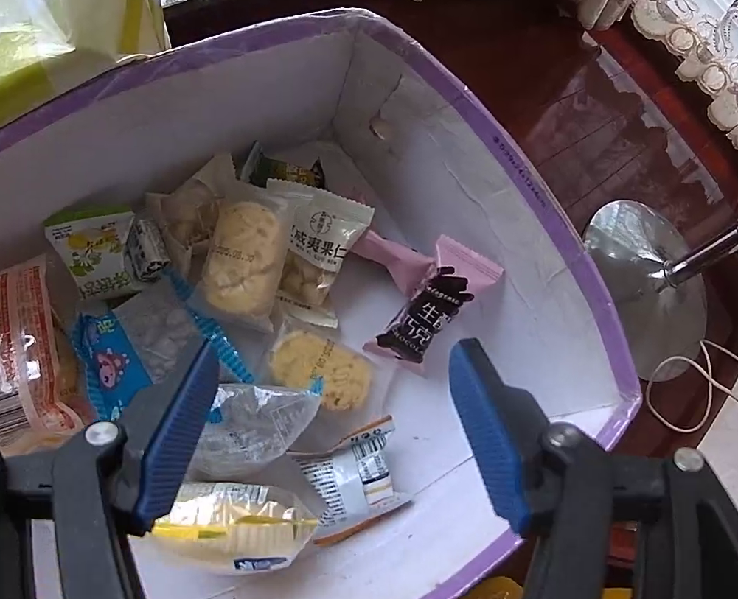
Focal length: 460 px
1. How far back from the lens is pixel (613, 45)?
1.231 metres
2. Depth estimate for pixel (697, 385), please.
0.866 metres
3. Between pixel (697, 385) and pixel (670, 67), what's the distance?
0.998 metres
4. From the camera, how far is pixel (670, 67)?
1.101 metres
5. From where this photo was taken, how far away is pixel (455, 116)?
0.211 metres
6. From the camera, how far is pixel (512, 110)?
1.063 metres
7. the depth at pixel (197, 74)?
0.189 metres
8. Please estimate how far pixel (613, 45) lies from pixel (512, 110).
0.639 metres
